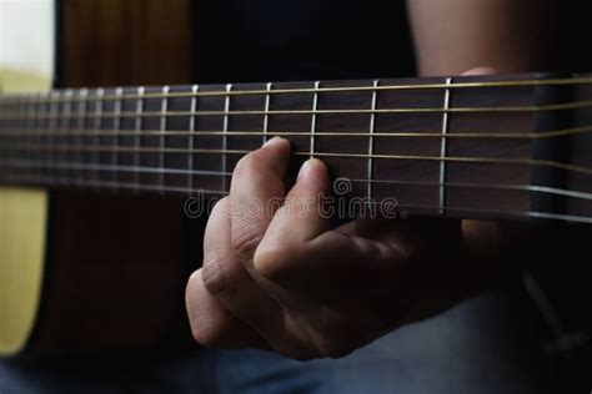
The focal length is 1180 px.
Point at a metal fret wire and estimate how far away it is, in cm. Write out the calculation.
Pixel: (444, 148)
Opposite edges: (441, 215), (447, 79)
Apparent size = √((447 − 441)² + (215 − 79)²) = 136 px
Real size ≈ 4.4 cm
Depth = focal length × real size / apparent size = 1180 × 4.4 / 136 = 38.2 cm
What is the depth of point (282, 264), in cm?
39.4
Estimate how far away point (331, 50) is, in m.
0.509
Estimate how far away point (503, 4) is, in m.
0.435
